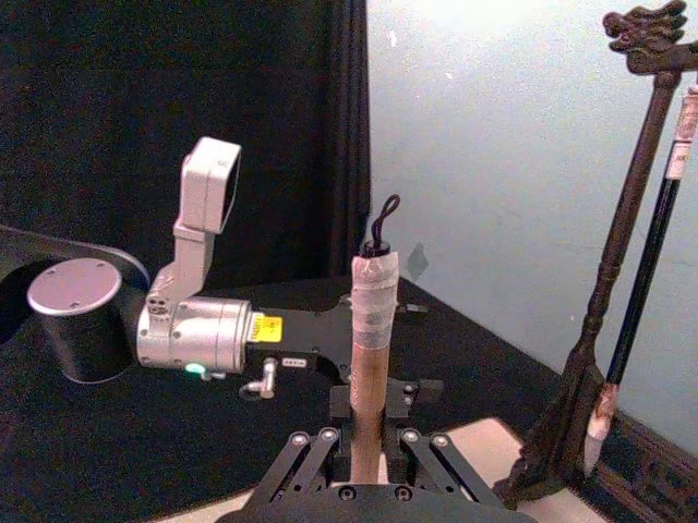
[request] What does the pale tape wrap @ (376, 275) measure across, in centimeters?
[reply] roughly 1.3 centimetres
